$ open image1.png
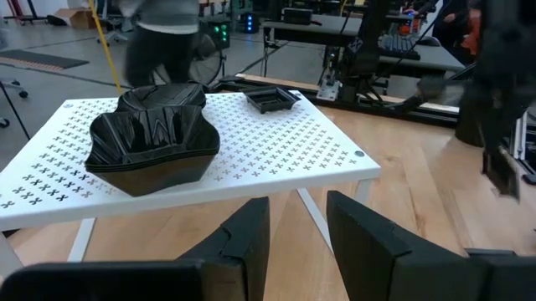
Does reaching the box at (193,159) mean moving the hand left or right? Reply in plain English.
In this image, the box at (193,159) sits on the gripper's left.
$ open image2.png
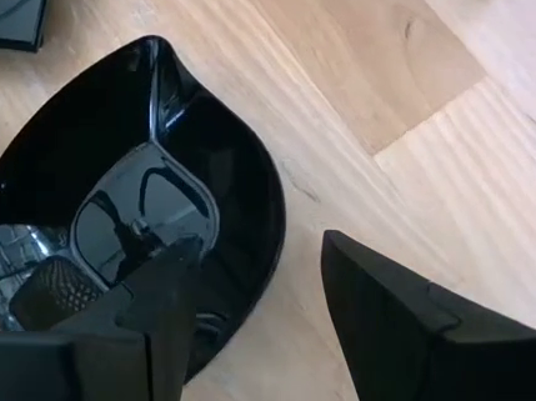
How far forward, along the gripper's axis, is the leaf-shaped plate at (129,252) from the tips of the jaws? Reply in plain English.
Along where the gripper points, the separation between its tips and the leaf-shaped plate at (129,252) is 11 mm.
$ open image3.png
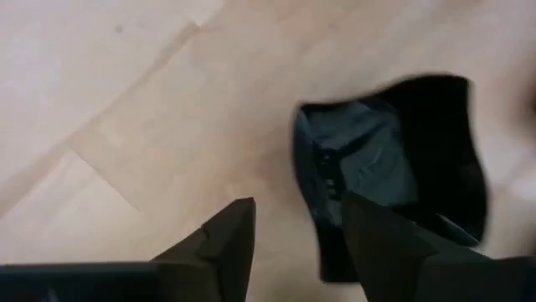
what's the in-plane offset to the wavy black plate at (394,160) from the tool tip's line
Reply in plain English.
The end effector points straight at the wavy black plate at (394,160) after shifting 53 mm right and 6 mm up.
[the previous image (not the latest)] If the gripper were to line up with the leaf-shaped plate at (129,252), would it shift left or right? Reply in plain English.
The side of the gripper that the leaf-shaped plate at (129,252) is on is the left.
